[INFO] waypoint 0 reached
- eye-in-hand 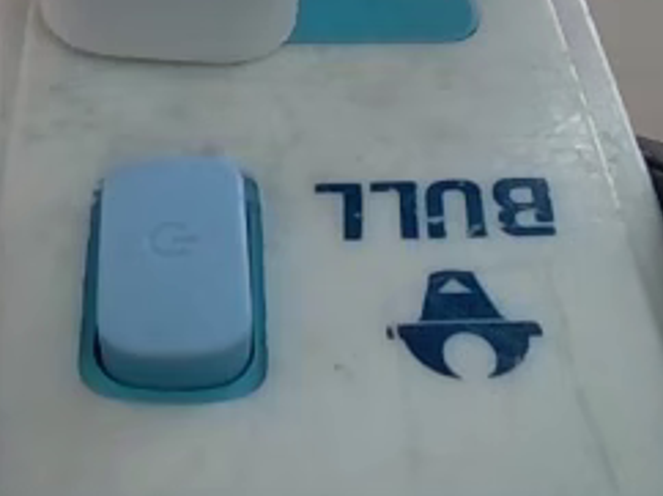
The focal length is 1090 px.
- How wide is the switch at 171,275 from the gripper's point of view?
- 1.3 centimetres
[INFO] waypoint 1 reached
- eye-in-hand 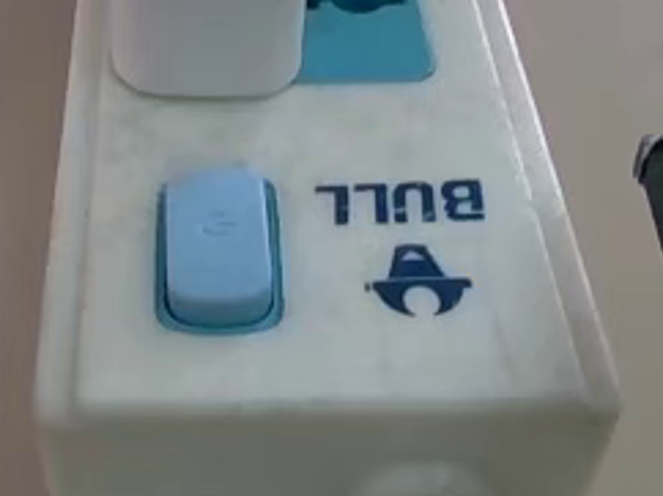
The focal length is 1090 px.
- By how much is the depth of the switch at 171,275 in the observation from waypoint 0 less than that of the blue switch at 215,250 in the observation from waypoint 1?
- 3.2 centimetres
